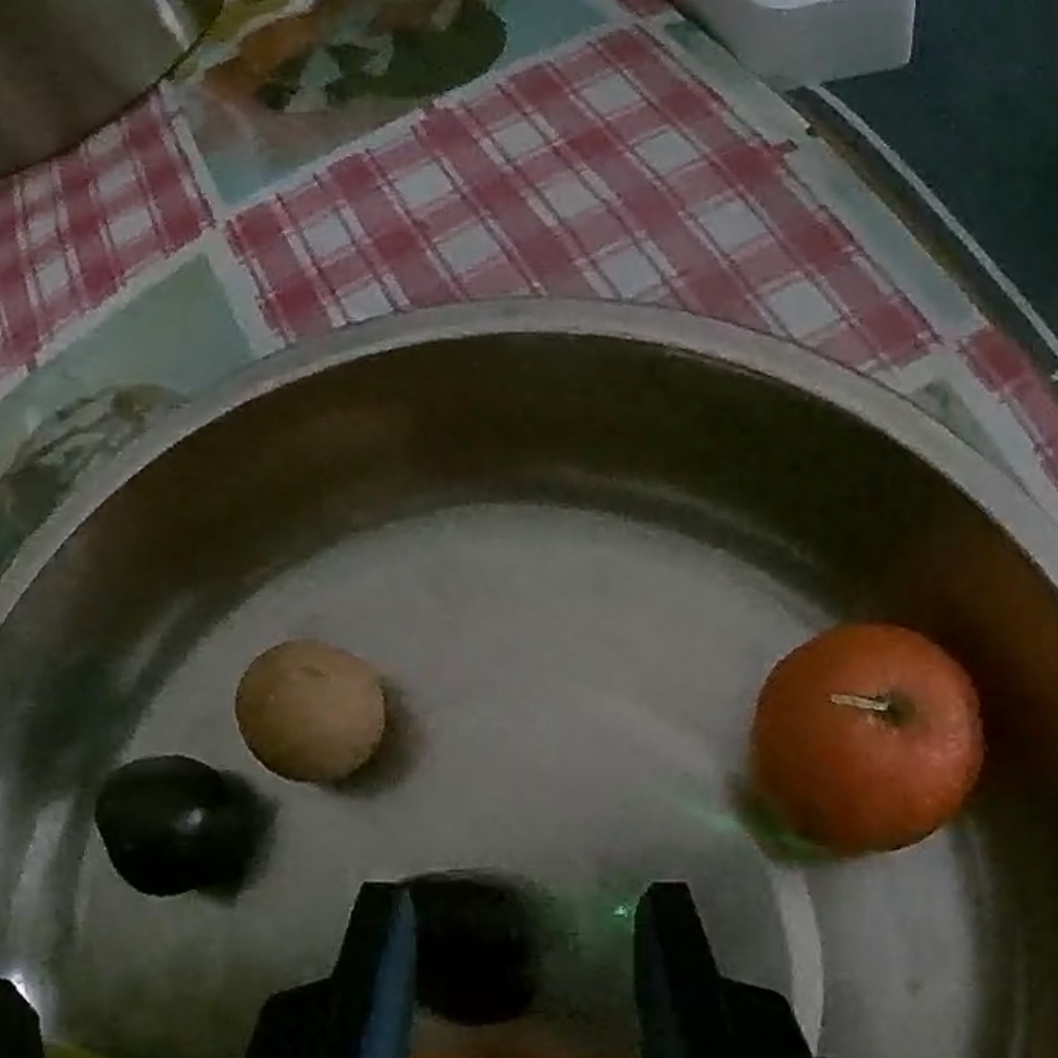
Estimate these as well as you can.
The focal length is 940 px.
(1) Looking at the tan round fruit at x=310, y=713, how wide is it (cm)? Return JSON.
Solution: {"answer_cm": 3}
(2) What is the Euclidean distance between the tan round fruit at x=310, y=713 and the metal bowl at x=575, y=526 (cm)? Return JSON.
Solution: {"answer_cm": 6}
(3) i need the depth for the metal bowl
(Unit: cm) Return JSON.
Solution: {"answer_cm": 17}
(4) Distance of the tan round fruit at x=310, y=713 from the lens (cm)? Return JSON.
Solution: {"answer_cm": 16}
